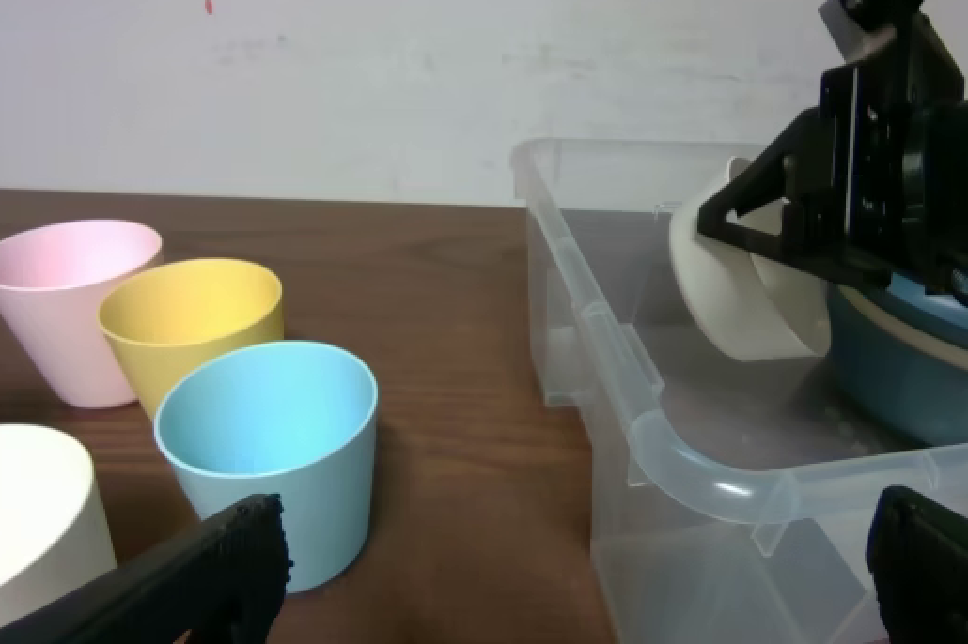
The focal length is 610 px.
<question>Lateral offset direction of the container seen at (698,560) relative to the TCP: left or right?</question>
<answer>Right.</answer>
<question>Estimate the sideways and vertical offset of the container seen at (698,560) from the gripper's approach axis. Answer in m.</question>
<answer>Right: 0.042 m and down: 0.083 m.</answer>
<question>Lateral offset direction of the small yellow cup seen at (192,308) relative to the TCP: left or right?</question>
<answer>Left.</answer>
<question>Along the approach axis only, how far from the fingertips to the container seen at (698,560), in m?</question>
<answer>About 0.066 m.</answer>
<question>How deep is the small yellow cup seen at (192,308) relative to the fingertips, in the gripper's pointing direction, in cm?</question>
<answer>About 21.0 cm.</answer>
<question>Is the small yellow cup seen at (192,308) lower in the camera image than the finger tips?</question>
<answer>No.</answer>
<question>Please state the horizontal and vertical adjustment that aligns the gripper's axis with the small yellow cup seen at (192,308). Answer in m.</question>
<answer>Left: 0.193 m and down: 0.066 m.</answer>
